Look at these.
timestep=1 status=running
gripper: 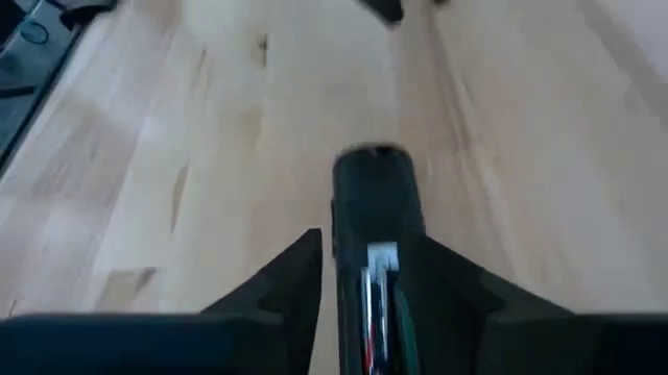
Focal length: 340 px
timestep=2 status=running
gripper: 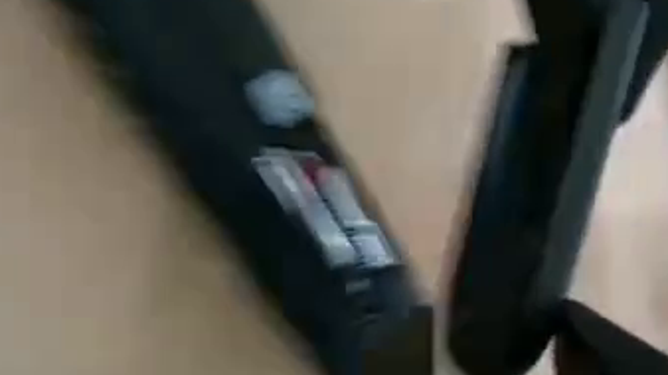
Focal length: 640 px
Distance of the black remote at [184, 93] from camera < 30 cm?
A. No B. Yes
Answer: B.
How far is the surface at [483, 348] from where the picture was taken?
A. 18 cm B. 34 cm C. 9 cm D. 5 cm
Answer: C.
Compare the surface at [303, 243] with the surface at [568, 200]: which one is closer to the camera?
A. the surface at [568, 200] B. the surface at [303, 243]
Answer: A.
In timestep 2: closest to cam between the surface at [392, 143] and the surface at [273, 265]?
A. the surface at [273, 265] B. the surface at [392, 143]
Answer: A.
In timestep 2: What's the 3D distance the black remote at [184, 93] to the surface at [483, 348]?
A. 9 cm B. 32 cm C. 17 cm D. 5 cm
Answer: A.
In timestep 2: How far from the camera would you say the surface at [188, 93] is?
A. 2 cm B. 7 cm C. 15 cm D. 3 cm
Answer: C.
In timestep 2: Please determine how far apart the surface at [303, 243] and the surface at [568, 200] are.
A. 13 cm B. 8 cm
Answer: B.
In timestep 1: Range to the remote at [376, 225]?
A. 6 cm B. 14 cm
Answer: B.
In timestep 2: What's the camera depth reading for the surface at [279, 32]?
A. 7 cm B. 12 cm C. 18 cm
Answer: C.
